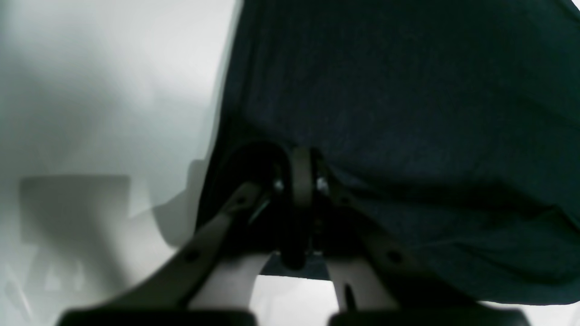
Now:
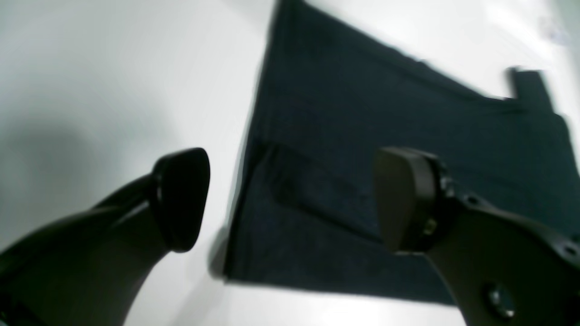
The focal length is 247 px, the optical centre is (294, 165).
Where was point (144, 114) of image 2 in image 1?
[31, 28]
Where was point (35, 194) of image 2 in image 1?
out of view
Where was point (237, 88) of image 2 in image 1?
out of view
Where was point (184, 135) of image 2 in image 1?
[104, 65]
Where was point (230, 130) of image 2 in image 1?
[183, 54]
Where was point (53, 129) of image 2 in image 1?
out of view
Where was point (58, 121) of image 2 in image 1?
out of view
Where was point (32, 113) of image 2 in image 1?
out of view
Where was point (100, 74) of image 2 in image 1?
out of view
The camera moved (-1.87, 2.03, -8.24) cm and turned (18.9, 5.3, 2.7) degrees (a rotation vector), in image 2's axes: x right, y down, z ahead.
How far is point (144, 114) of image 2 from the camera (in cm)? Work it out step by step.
Match in image 1: (31, 28)
Lens distortion: too large to triangulate
Depth by eye ~ 20.1 cm
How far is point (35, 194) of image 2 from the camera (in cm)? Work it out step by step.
Match in image 1: out of view, so can't triangulate
Depth by eye ~ 16.3 cm
